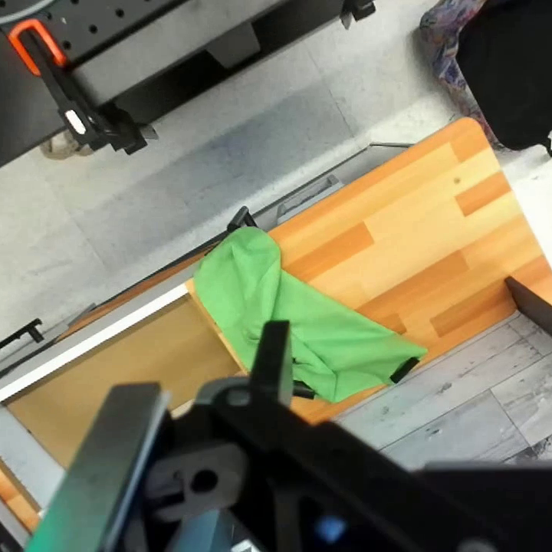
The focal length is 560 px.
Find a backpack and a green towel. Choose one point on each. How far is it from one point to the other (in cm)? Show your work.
Backpack: at (530, 56), depth ≈ 102.0 cm
Green towel: at (349, 351), depth ≈ 69.2 cm
Difference across the image ≈ 59.2 cm
Depth difference = 102.0 - 69.2 = 32.8 cm
Distance = sqrt(difference across the image^2 + depth difference^2) = sqrt(59.2^2 + 32.8^2) = 67.7 cm
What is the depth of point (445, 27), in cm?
102.8
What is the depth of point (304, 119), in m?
1.198
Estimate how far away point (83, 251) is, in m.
1.231
